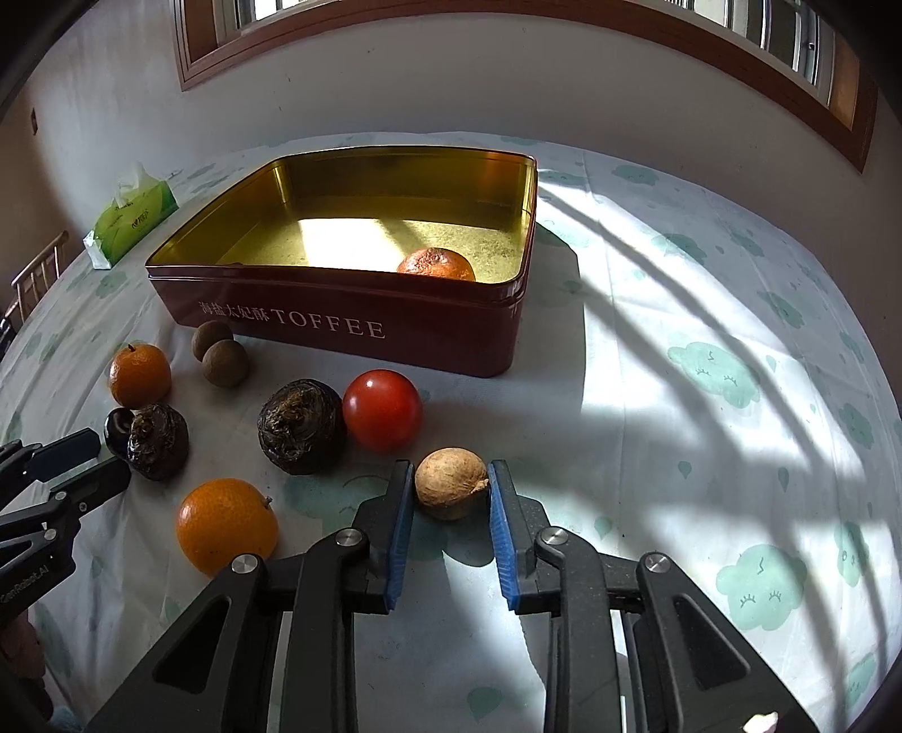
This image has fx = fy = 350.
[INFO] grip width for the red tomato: 0.030 m.
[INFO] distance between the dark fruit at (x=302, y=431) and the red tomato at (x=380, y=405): 0.031 m.
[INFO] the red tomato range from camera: 0.118 m.
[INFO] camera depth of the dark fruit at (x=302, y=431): 0.117 m.
